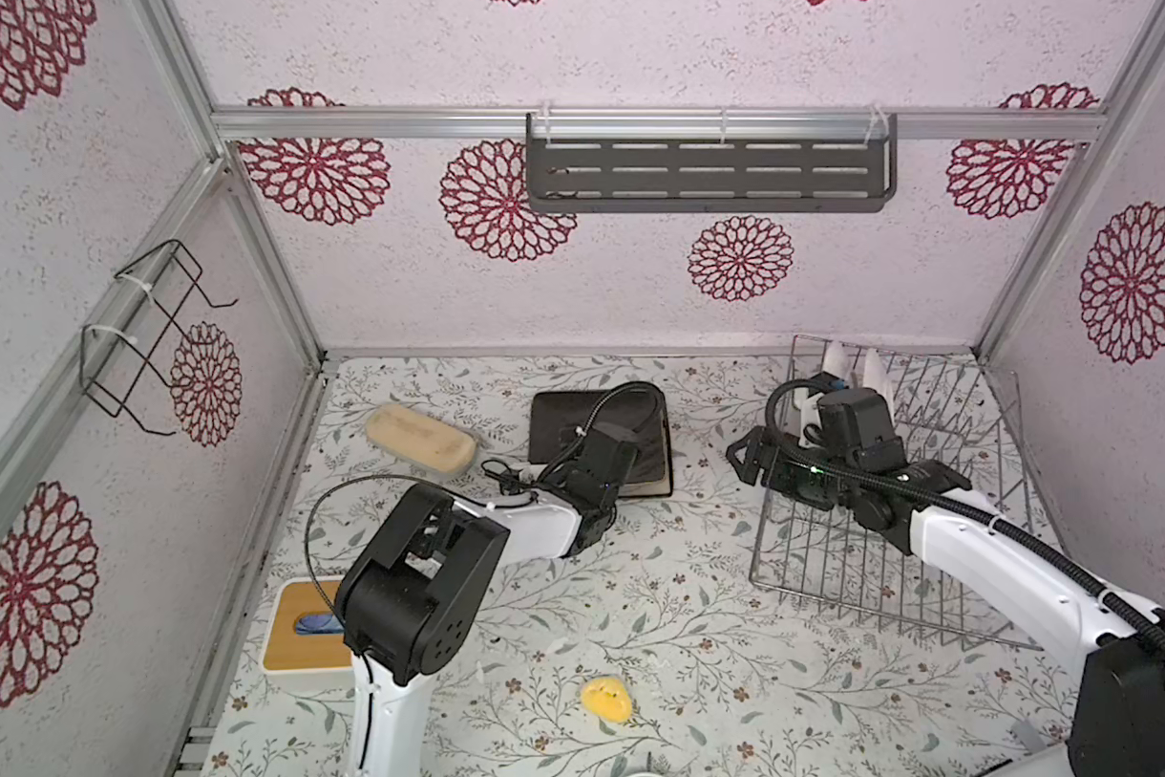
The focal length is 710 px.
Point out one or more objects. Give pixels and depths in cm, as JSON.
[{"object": "white round plate front", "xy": [836, 355], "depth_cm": 100.8}, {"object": "tan sponge block", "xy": [403, 432], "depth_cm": 107.6}, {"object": "yellow small piece", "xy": [607, 697], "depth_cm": 84.0}, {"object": "wire dish rack", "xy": [971, 418], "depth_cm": 115.0}]
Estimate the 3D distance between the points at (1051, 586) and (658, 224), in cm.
76.9
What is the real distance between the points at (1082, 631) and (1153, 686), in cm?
4.6
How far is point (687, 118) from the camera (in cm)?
93.2
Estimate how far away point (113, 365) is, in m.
0.740
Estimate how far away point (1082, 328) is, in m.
1.043
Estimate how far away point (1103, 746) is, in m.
0.457
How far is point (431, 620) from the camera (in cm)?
53.1
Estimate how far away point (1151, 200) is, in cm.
90.9
